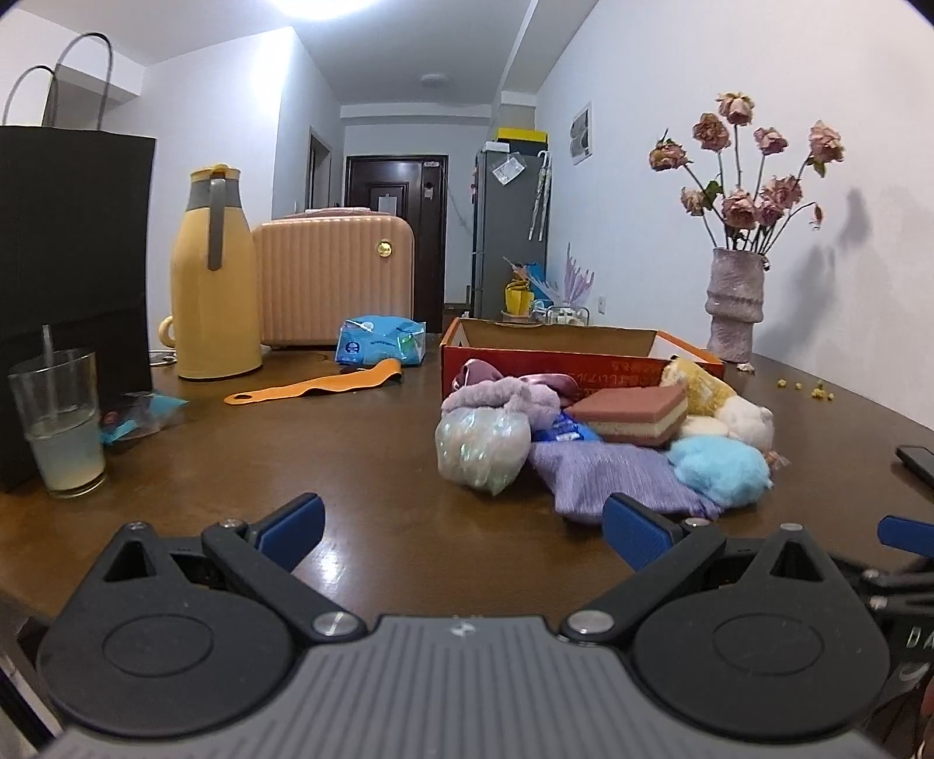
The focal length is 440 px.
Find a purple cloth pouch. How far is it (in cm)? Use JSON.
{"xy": [607, 473], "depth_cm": 27.0}
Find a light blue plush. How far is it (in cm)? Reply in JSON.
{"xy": [721, 467], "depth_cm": 27.7}
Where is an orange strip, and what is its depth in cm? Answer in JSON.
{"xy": [337, 382], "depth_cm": 54.5}
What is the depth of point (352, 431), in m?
0.406
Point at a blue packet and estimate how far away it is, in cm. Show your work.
Position in the image: (383, 342)
Edge pixels: (337, 341), (425, 341)
Span in pixels = 425 - 337 = 88 px
Real span ≈ 13.5 cm
Depth = focal length × real span / span in pixels = 440 × 13.5 / 88 = 67.5 cm
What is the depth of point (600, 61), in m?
1.818
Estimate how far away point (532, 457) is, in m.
0.304
